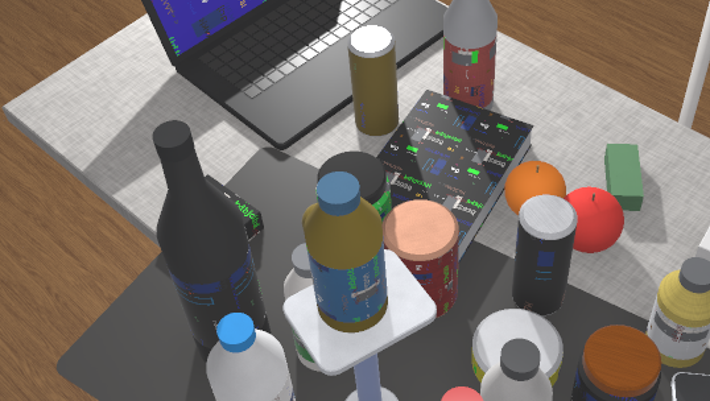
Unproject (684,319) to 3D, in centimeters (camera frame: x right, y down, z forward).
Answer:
(29.4, 10.7, 86.2)

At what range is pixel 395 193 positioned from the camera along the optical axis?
104.3 centimetres

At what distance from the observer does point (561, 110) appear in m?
1.15

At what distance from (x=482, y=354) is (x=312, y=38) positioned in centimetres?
52.5

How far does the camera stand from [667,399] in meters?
0.90

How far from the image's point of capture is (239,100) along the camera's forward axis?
118.4cm

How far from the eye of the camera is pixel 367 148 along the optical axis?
1.14m

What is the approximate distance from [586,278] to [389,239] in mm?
229

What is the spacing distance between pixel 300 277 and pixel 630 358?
288 mm

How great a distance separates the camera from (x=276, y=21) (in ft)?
4.19

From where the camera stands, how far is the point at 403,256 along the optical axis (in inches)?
35.27

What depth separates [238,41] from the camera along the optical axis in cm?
125.7

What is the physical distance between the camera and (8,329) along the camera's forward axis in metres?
1.94

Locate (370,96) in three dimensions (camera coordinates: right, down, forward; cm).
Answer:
(1.7, -11.8, 109.1)

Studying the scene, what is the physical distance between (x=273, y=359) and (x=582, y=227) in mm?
361

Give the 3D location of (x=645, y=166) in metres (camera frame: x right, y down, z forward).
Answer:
(0.329, -0.038, 1.087)
